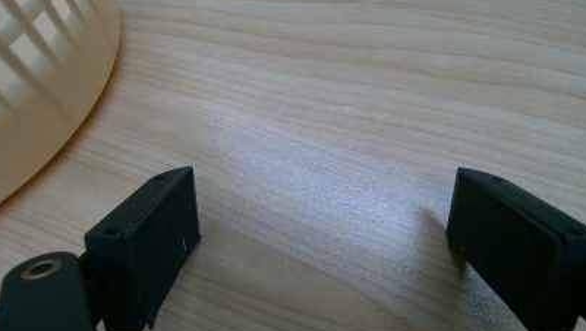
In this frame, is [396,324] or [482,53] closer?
[396,324]

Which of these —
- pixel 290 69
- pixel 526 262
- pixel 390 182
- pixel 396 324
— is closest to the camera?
pixel 526 262

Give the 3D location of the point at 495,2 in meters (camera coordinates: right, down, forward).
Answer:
(0.101, -0.081, 0.155)

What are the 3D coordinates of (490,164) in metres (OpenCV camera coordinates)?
(0.071, 0.000, 0.114)

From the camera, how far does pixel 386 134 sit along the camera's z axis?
120mm

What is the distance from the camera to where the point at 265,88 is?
131 millimetres

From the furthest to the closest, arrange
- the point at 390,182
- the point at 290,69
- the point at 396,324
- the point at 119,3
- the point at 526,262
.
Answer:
the point at 119,3 > the point at 290,69 > the point at 390,182 > the point at 396,324 > the point at 526,262

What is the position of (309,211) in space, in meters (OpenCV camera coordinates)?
(0.006, 0.015, 0.106)

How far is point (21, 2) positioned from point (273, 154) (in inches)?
3.39

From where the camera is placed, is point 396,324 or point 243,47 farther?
point 243,47

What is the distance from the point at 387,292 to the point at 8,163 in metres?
0.125

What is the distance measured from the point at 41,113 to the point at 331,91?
0.336ft

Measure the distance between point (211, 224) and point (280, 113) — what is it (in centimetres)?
5.0

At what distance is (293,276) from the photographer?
0.097m

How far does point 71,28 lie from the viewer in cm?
10.8

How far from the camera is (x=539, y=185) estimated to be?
0.360 ft

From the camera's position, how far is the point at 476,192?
7.6 centimetres

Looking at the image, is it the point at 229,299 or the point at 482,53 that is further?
the point at 482,53

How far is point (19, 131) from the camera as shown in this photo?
99 millimetres

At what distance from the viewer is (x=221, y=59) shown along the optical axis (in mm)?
139

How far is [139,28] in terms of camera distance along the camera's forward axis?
149 mm

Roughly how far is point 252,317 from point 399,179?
0.065 m

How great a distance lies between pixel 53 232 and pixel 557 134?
0.183 m
